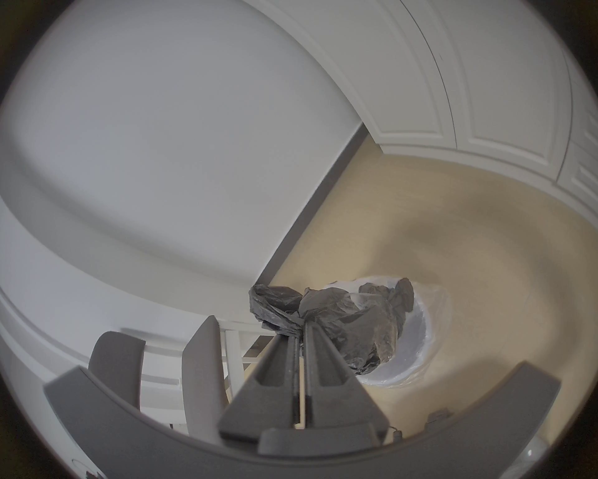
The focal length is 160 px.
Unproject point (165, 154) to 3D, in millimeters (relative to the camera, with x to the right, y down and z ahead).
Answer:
(-529, -340, 475)

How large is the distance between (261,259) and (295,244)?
21.8 centimetres

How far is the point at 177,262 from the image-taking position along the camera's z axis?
2.177 ft

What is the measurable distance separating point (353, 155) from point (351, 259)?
2.175 ft

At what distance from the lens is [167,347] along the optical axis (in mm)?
470

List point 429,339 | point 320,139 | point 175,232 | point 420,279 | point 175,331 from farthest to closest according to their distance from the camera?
point 320,139, point 175,232, point 175,331, point 420,279, point 429,339

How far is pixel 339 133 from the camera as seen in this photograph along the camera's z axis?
0.806 metres

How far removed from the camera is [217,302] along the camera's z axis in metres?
0.646

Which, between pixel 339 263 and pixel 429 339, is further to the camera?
pixel 339 263

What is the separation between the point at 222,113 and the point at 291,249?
2.537 feet

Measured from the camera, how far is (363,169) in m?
0.829

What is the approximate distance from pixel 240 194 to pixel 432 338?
2.644 feet

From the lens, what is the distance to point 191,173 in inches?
22.03

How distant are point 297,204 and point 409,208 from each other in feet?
1.806

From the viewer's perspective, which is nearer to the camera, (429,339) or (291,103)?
(429,339)

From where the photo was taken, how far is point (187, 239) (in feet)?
2.141

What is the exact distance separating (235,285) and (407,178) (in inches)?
40.41

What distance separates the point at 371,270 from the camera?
588 mm

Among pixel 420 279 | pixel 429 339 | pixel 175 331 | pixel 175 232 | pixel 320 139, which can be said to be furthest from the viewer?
pixel 320 139

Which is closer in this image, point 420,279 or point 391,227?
point 420,279

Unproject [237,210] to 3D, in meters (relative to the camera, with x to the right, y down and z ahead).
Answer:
(-0.290, -0.138, 0.727)

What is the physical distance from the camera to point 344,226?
769 mm

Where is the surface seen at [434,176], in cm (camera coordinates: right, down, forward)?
(56.3, -26.7, 51.9)
